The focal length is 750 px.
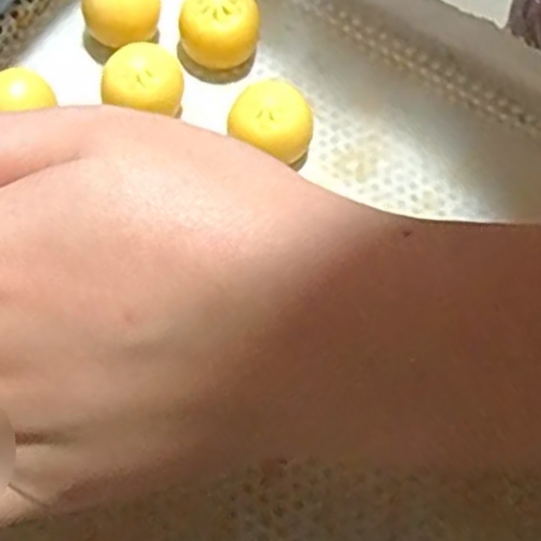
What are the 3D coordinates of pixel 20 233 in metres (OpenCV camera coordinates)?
(-0.048, -0.007, 0.140)

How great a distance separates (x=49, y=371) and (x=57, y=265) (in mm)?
21

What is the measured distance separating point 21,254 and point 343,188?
0.472 ft

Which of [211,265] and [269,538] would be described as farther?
[269,538]

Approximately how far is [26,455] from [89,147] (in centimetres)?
6.5

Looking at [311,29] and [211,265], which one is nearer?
[211,265]

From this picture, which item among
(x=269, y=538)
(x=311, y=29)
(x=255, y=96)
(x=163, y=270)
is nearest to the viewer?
(x=163, y=270)

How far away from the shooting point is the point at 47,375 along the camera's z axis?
0.144m

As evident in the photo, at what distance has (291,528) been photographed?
8.33 inches

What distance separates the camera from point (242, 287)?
0.141 meters

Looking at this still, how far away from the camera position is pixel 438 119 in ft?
0.878

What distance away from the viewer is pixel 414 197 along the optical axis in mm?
262

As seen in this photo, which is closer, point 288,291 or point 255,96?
point 288,291

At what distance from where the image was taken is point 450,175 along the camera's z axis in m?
0.264

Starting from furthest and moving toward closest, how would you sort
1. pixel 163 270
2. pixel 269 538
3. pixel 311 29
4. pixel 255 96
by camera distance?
pixel 311 29 → pixel 255 96 → pixel 269 538 → pixel 163 270

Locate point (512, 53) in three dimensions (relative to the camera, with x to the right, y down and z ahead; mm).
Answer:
(83, -75, 270)

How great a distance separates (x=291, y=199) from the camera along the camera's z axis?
15.1cm

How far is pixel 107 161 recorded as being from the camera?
0.476 ft

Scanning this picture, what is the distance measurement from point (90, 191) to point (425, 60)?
6.56 inches

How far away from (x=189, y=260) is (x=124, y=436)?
1.55 inches

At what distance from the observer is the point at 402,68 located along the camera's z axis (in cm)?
27.2

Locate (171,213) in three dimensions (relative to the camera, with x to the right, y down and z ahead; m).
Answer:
(-0.019, -0.011, 0.141)
